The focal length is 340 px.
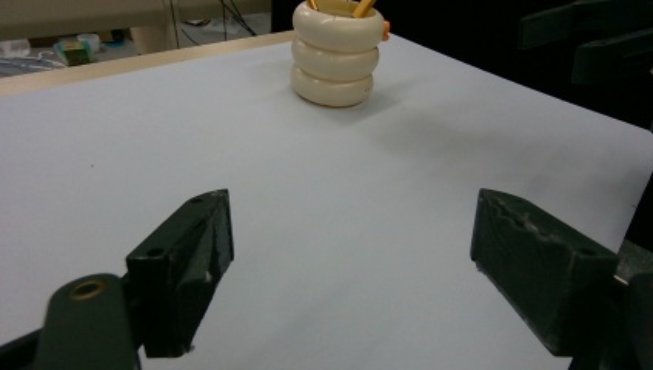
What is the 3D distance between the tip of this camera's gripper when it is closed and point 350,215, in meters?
0.16

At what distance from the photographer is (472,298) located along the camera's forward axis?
22.4 centimetres

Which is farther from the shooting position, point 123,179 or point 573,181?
point 573,181

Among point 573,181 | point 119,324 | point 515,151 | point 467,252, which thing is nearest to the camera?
point 119,324

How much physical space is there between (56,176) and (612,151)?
1.875ft

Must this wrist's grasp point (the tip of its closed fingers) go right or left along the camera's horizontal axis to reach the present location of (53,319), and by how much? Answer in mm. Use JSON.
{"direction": "left", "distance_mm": 56}

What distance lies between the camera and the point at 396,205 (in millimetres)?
283

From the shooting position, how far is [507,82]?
53.0 cm

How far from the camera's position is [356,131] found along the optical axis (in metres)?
0.36

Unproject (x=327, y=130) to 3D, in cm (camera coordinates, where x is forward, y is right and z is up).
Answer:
(35.9, 0.1, 5.9)

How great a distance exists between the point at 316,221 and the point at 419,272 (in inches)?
3.31

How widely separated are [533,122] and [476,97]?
80 millimetres

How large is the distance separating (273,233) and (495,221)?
181mm

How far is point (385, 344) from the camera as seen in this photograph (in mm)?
193

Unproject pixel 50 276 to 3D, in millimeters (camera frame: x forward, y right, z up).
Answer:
(198, -165, -54)

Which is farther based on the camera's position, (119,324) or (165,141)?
(165,141)

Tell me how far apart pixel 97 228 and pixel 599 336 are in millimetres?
266

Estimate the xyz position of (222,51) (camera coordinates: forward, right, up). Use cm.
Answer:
(54.1, -16.9, 21.7)

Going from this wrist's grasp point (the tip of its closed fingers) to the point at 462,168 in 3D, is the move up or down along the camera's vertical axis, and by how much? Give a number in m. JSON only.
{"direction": "up", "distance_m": 0.024}

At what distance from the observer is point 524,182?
1.086 feet

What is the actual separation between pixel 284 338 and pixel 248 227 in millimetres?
87

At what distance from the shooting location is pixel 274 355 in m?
0.18

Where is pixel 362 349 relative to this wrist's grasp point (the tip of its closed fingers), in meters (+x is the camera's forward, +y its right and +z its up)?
(0.076, 0.011, -0.086)

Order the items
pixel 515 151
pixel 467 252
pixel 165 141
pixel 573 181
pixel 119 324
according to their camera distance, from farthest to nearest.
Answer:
pixel 515 151 > pixel 573 181 > pixel 165 141 > pixel 467 252 > pixel 119 324

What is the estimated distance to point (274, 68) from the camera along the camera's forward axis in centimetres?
46.3

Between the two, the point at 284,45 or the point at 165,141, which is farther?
the point at 284,45

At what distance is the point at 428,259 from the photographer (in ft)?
0.80
